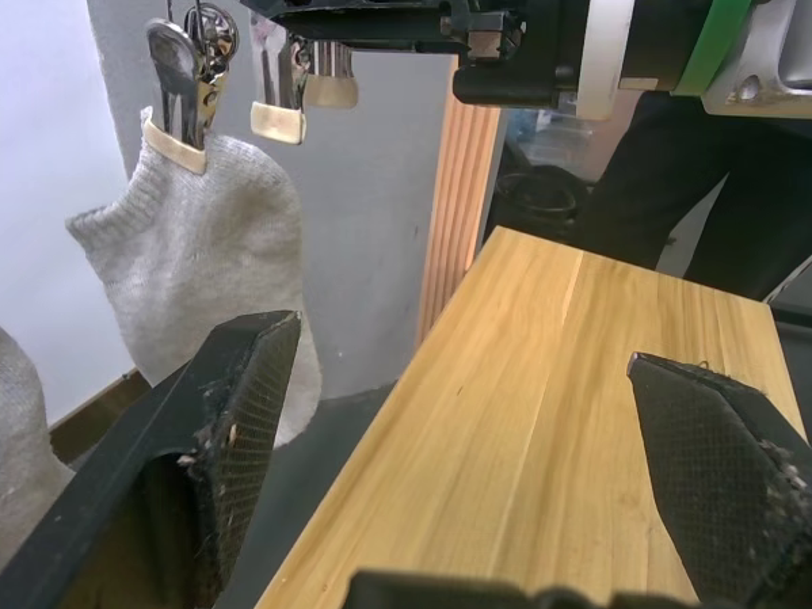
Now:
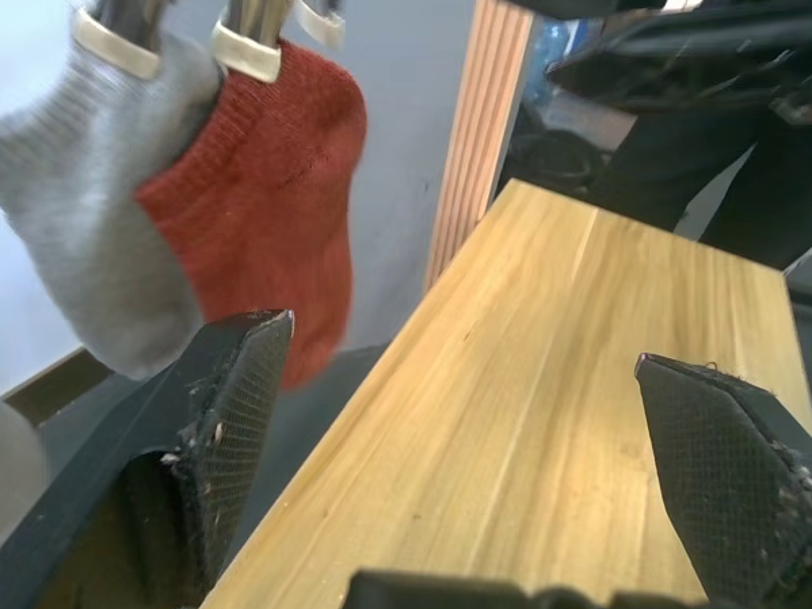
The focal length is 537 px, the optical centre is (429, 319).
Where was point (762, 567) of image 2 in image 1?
on the gripper
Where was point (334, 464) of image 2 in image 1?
[331, 533]
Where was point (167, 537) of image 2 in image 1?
on the gripper
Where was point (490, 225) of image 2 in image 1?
[477, 275]
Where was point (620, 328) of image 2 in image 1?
[611, 373]
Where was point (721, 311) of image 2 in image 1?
[711, 348]
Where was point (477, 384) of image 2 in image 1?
[472, 440]
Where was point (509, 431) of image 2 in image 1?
[506, 488]
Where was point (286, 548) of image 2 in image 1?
out of view
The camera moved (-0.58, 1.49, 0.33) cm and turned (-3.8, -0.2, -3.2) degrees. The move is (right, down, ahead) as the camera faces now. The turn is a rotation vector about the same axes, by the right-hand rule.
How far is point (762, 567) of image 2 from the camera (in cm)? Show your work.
Same point in image 1: it moves with the camera, so can't triangulate
Depth ~ 6.8 cm
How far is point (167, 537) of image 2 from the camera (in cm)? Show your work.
Same point in image 1: it moves with the camera, so can't triangulate
Depth ~ 6.5 cm
